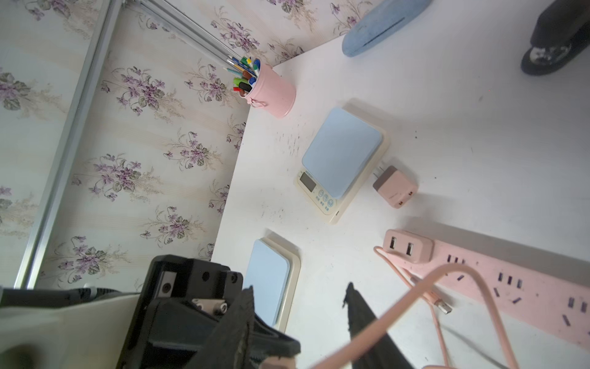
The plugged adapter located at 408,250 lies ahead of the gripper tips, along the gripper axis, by eleven centimetres.
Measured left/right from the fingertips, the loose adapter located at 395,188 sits fourteen centimetres to the right.
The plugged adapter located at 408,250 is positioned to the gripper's right.
